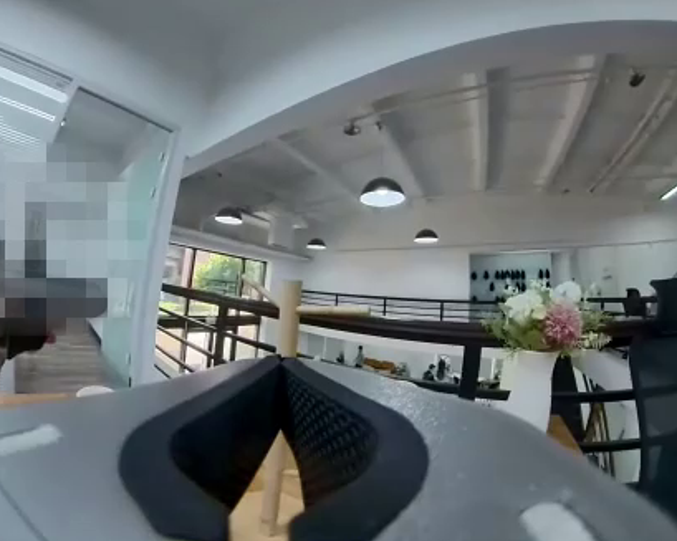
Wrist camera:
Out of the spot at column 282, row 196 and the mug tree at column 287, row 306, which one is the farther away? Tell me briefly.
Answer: The spot at column 282, row 196 is the farther one.
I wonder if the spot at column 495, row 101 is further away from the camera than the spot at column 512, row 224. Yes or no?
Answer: No.
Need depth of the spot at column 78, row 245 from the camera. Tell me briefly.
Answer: Approximately 4.1 ft.
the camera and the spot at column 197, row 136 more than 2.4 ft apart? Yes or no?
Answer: Yes.
